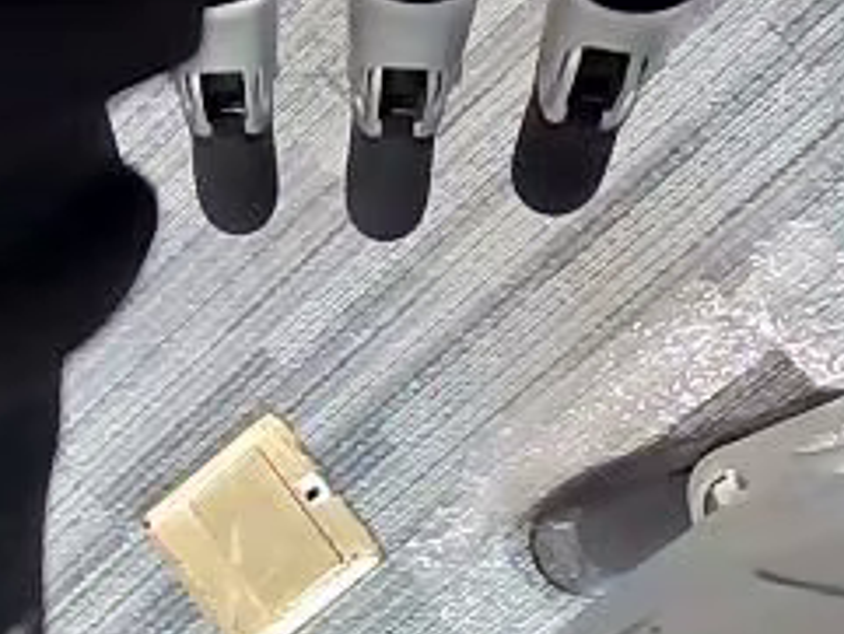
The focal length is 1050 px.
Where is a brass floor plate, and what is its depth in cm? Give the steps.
Pixel: (260, 534)
Edges: (203, 462), (316, 614)
Size in the image = sqrt((316 - 203)^2 + (614 - 462)^2) = 189 px
True size: about 11.1 cm
Distance from the camera = focal length * true size / size in the image = 1050 * 11.1 / 189 = 61.7 cm
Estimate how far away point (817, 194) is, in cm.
56.7
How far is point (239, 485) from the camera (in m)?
0.624
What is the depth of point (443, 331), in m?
0.607
